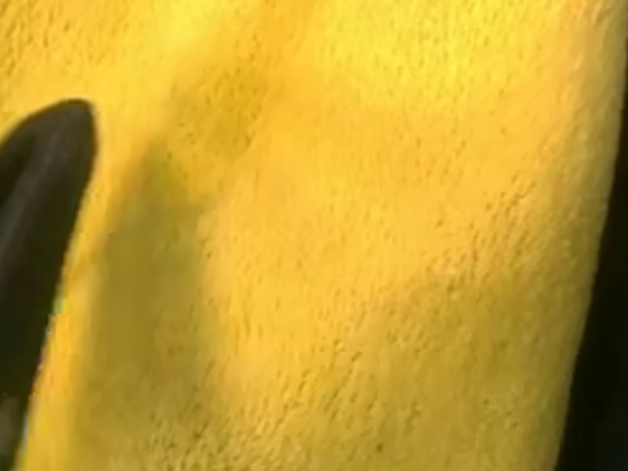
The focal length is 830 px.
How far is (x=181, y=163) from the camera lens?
13.8cm

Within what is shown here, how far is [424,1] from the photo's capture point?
125 mm

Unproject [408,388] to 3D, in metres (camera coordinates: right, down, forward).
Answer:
(0.015, 0.023, 0.129)

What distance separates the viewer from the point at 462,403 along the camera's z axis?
12.9 centimetres

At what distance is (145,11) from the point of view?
5.46 inches

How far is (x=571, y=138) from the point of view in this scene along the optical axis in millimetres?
121

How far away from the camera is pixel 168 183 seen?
13.9cm

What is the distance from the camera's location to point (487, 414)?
12.9 cm

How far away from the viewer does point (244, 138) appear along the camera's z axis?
0.137m

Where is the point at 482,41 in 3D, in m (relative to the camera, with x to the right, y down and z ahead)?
(0.026, -0.029, 0.123)

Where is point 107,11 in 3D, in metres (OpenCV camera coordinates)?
(-0.036, -0.039, 0.140)

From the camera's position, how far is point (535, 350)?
12.7 centimetres
